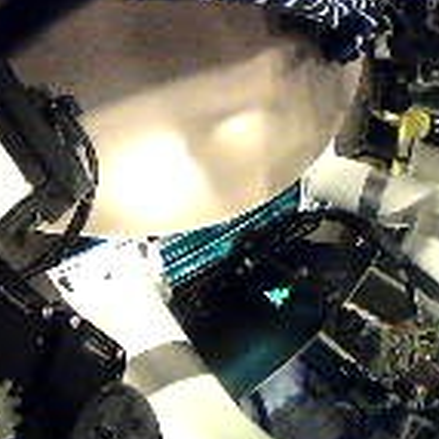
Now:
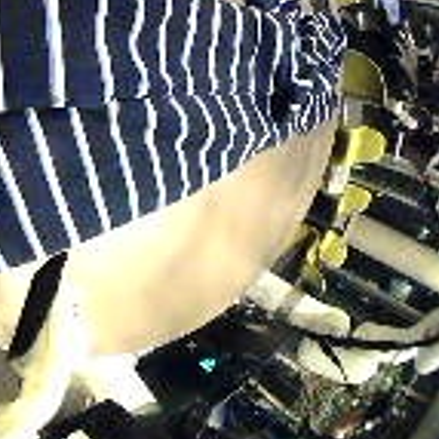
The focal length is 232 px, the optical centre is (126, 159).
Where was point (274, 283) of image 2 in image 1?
[347, 166]
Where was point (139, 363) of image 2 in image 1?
[176, 295]
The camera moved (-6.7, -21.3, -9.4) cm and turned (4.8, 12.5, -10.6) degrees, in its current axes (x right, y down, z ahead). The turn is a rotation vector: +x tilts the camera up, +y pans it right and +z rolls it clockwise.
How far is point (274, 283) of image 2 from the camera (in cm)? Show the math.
In image 1: (347, 166)
Lens distortion: too large to triangulate
Depth by eye: about 49.4 cm
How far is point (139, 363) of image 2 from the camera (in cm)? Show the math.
In image 1: (176, 295)
Lens distortion: too large to triangulate
Depth by eye: about 42.1 cm
